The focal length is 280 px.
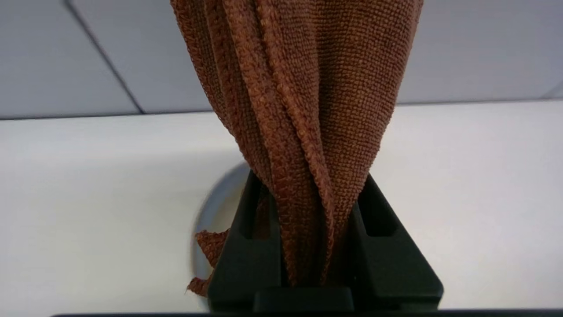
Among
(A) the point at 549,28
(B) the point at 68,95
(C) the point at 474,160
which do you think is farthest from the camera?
(C) the point at 474,160

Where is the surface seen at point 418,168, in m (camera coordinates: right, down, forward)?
(0.137, 0.012, 0.277)

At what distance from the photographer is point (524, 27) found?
0.676ft

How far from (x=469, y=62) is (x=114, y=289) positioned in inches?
13.48

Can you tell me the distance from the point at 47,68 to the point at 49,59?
11 mm

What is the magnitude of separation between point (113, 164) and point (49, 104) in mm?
77

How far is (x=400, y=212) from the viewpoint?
25.7cm

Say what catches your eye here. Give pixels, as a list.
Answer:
- towel [308,110]

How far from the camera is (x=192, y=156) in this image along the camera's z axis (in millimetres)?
269

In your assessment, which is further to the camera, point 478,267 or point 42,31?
point 478,267

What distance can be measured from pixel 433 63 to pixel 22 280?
0.372 metres

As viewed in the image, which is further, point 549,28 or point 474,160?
point 474,160

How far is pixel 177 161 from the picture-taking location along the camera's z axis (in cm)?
26.6

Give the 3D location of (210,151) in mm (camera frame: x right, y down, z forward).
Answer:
(-66, -5, 272)

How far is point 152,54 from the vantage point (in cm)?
20.5

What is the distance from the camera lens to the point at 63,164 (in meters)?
0.260

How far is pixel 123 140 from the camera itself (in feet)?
0.889

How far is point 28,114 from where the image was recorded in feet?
0.875
